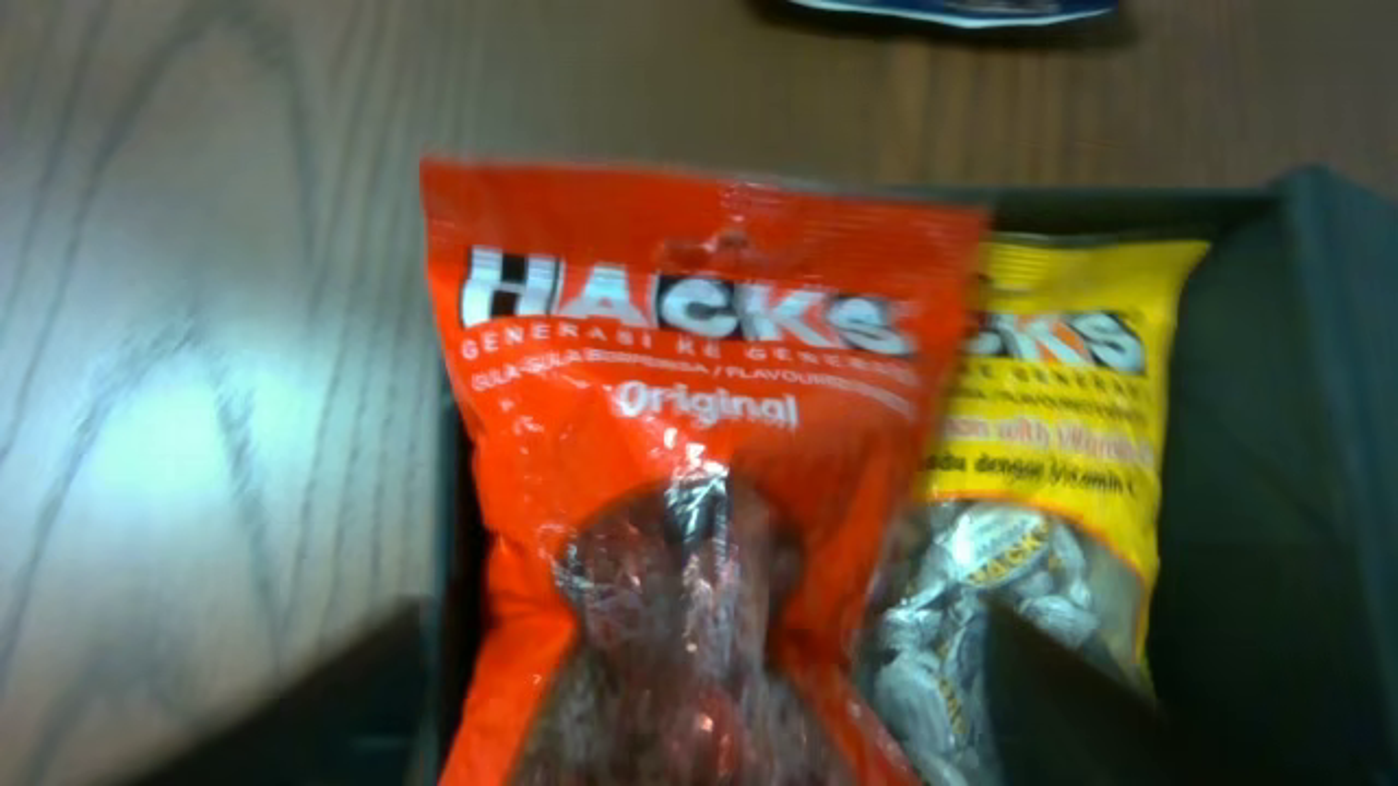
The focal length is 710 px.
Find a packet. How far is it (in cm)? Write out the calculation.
Position in the image: (1027, 533)
Edges: (919, 492), (1155, 523)
Size in pixels = sqrt((1155 - 919)^2 + (523 - 492)^2) = 238 px
Physical size: about 5.6 cm
Distance = focal length * physical size / size in pixels = 710 * 5.6 / 238 = 16.7 cm
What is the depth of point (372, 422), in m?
0.213
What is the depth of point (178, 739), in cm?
19.7
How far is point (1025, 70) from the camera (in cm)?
24.3
